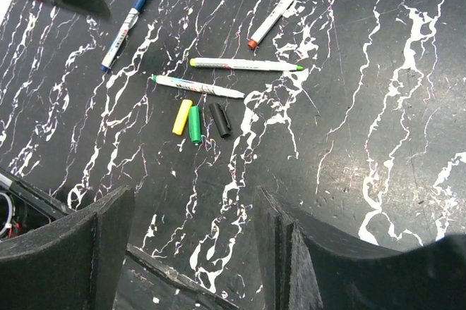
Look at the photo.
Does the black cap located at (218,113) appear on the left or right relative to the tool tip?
right
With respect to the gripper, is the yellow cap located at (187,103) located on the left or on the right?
left
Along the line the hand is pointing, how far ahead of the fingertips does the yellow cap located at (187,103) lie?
~7.7 inches
